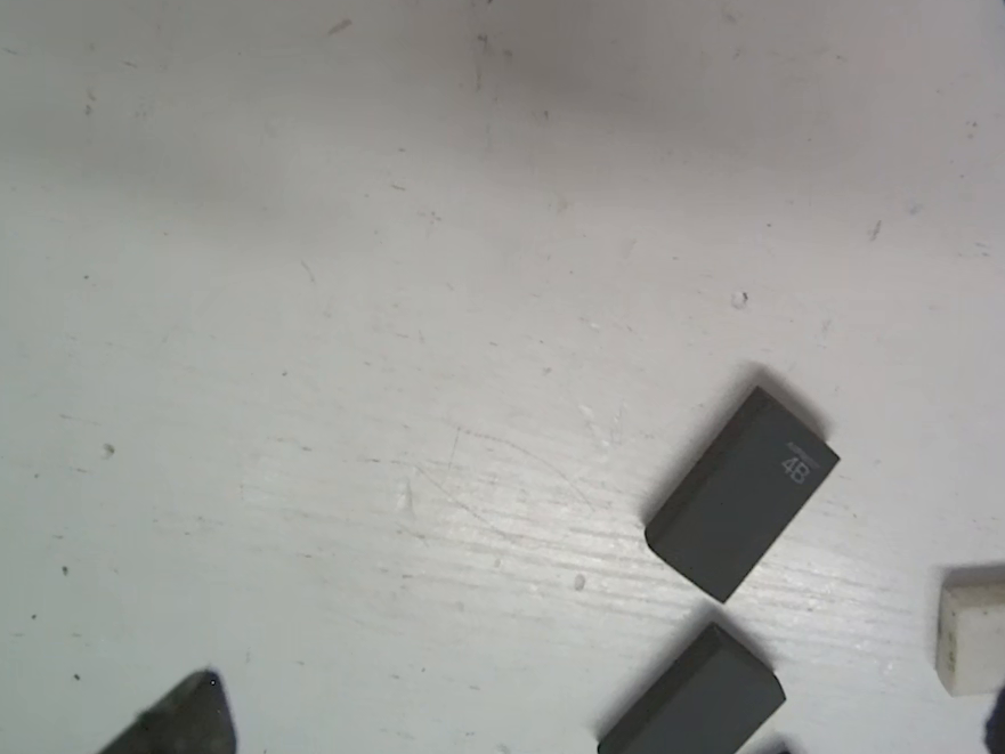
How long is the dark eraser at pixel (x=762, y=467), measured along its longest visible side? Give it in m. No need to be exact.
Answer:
0.04 metres
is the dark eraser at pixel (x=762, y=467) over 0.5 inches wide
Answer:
yes
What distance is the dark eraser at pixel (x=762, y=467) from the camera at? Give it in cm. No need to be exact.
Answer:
18 centimetres
